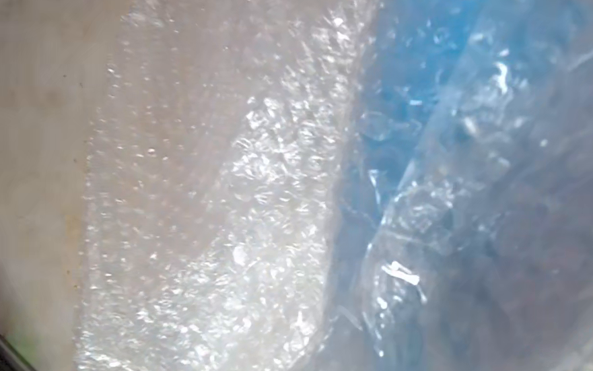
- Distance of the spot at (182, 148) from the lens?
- 28.0 centimeters
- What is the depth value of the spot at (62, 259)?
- 36.0 centimeters
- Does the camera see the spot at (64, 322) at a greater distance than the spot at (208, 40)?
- yes
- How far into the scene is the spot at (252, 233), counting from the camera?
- 23.7 centimeters
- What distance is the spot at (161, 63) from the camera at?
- 29.8 centimeters
